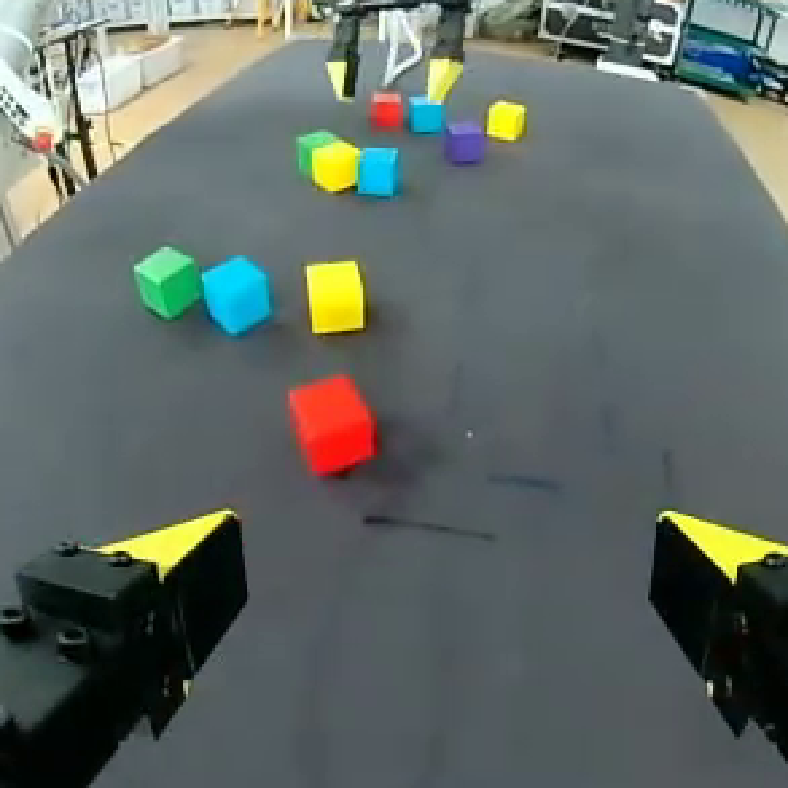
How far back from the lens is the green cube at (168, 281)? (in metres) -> 0.309 m.
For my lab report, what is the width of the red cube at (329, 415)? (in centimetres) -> 3.4 cm.
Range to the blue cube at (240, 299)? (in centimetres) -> 30.9 cm.
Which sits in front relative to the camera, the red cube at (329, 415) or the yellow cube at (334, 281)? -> The red cube.
